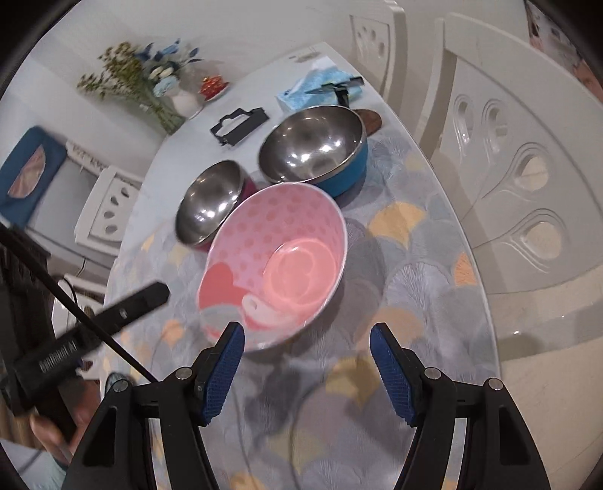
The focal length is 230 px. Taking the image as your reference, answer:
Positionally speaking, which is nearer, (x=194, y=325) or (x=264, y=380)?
(x=264, y=380)

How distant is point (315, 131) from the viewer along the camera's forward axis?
23.0 cm

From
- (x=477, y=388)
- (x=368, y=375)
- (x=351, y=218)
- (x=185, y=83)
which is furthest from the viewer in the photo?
(x=185, y=83)

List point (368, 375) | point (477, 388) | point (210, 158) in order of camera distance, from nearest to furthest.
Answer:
point (477, 388) → point (368, 375) → point (210, 158)

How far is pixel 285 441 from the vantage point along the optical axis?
0.177m

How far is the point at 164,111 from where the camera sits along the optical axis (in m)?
0.647

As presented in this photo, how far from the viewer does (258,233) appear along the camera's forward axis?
22.9 centimetres

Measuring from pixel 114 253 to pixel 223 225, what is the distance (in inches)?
27.19

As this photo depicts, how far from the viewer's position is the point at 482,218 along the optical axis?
20.8 cm

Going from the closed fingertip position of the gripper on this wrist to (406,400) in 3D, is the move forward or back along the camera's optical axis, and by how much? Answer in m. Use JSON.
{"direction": "back", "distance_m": 0.065}

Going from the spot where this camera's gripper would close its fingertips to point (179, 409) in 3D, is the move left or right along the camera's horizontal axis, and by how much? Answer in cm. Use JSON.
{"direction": "left", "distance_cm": 4.0}

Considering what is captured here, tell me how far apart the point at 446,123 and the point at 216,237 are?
0.336 m

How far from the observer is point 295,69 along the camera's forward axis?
487 mm

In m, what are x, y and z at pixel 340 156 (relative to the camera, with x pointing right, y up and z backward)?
(0.040, 0.120, -0.228)

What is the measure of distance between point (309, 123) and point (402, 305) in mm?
215

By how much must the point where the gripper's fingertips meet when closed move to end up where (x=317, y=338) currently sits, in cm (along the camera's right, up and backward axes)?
(1.2, -2.8, -7.4)

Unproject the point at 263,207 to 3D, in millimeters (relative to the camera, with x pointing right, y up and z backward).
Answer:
(-37, 57, -213)

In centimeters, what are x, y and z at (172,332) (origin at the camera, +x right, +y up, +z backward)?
(-19.2, -9.6, -29.2)

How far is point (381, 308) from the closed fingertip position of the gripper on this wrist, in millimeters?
87

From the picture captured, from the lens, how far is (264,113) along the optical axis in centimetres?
39.8

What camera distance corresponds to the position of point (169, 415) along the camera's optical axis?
0.052 m

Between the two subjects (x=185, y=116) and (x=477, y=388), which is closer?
(x=477, y=388)

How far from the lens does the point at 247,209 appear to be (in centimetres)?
21.3

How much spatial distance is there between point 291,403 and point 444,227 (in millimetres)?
214

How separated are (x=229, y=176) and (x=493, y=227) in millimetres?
320

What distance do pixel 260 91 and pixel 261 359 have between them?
657 mm

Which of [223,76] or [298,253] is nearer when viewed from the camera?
[298,253]
